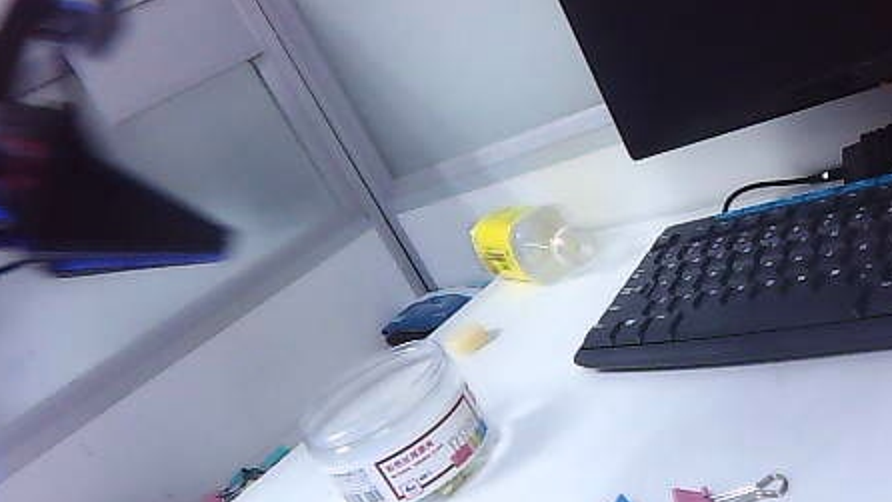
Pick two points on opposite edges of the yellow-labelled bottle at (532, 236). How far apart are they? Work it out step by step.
Actual size ≈ 6.0 cm
Edge pixels: (532, 209), (532, 281)
Size in pixels = 281 - 209 = 72 px
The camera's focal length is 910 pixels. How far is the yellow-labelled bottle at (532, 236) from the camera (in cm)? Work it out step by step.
Distance from the camera = focal length * actual size / size in pixels = 910 * 6.0 / 72 = 75.8 cm
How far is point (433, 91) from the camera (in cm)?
89.7
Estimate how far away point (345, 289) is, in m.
1.003
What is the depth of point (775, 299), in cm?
48.1
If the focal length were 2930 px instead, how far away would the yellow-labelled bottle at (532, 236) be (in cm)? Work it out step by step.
Distance from the camera = focal length * actual size / size in pixels = 2930 * 6.0 / 72 = 244.2 cm
